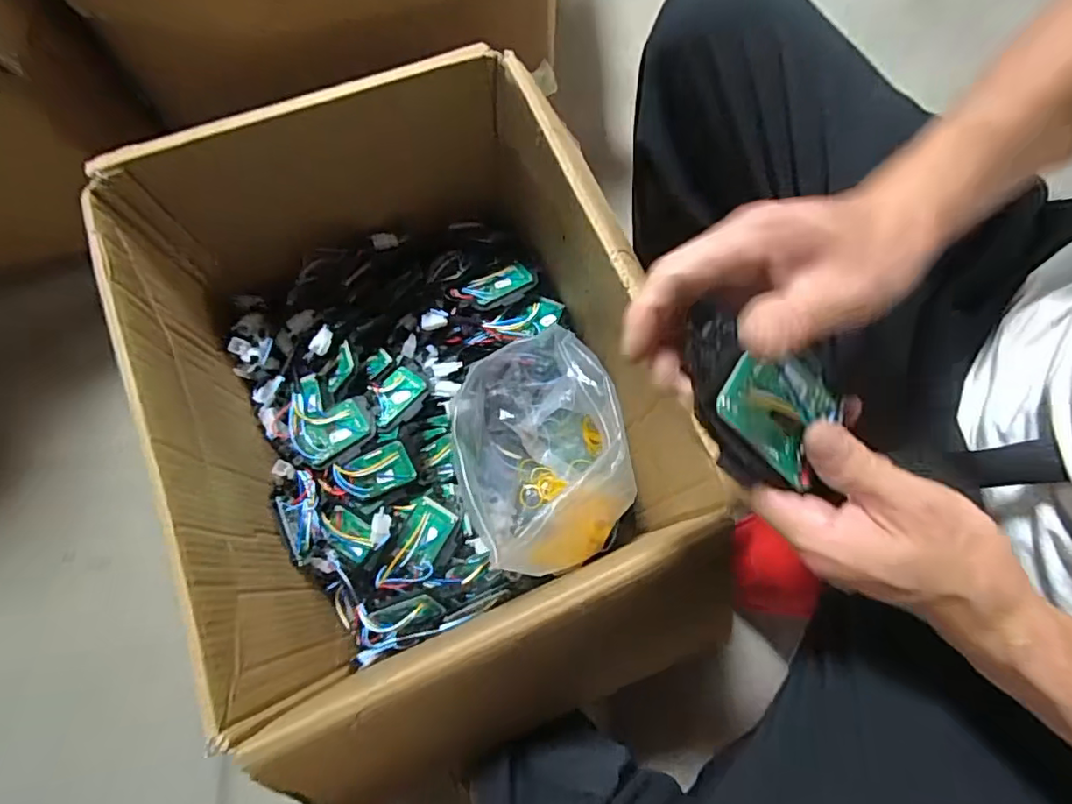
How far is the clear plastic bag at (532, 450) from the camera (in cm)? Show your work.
Edges: (551, 325), (551, 574)
True span ≈ 27.6 cm
Span in the image = 574 - 325 = 249 px
Focal length ≈ 570 px
Depth = focal length * true span / span in the image = 570 * 27.6 / 249 = 63.2 cm
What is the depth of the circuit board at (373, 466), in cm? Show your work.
Edges: (334, 484), (408, 454)
True span ≈ 9.4 cm
Span in the image = sqrt((408 - 334)^2 + (484 - 454)^2) = 80 px
Depth = focal length * true span / span in the image = 570 * 9.4 / 80 = 67.0 cm
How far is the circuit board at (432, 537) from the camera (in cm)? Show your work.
Edges: (438, 502), (405, 564)
True span ≈ 8.1 cm
Span in the image = sqrt((438 - 405)^2 + (564 - 502)^2) = 70 px
Depth = focal length * true span / span in the image = 570 * 8.1 / 70 = 66.0 cm
